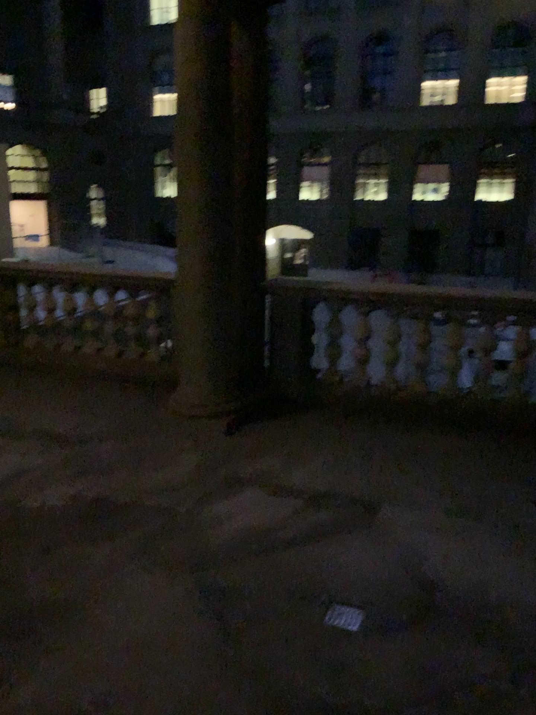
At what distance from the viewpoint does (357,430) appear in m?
4.32

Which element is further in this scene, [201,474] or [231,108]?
[231,108]

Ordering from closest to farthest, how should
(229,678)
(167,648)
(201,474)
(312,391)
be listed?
(229,678) → (167,648) → (201,474) → (312,391)

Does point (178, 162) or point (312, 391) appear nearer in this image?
point (178, 162)

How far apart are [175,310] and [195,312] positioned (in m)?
0.14

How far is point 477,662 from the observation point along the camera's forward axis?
214cm

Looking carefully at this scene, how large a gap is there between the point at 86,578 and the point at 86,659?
1.65 feet

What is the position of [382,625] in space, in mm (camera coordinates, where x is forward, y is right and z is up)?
(2332, 455, -1086)

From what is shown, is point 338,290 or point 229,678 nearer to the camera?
point 229,678

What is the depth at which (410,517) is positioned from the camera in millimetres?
3145

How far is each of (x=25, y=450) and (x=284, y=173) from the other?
2788 mm

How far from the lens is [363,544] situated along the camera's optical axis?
9.50 ft

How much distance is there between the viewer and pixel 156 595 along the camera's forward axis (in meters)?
2.50

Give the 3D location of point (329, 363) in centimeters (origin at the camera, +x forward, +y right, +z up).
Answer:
(471, 50, -11)

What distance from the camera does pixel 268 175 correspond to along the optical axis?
450 cm

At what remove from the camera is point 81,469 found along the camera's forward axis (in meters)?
3.63

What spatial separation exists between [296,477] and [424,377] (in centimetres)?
150

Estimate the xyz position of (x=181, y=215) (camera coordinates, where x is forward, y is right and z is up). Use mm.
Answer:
(4008, -578, 910)

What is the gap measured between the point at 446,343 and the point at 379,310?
0.55 metres

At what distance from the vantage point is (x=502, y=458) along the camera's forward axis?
12.6 feet

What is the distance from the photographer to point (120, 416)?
4.62 meters

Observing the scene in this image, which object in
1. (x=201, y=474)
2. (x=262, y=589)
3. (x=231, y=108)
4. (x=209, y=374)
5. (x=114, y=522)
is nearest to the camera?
(x=262, y=589)

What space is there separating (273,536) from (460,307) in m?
2.24
